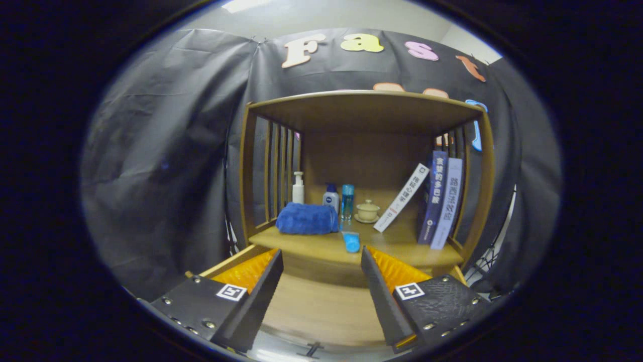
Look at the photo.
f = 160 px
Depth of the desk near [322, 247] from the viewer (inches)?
14.4 inches.
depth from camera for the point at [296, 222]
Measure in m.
0.417 meters.
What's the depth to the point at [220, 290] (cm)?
5.6 centimeters.
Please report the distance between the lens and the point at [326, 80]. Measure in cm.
64.0 centimeters.
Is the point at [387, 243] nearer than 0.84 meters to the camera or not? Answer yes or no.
Yes.
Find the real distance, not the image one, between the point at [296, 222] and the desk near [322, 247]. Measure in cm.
10.1 centimeters.
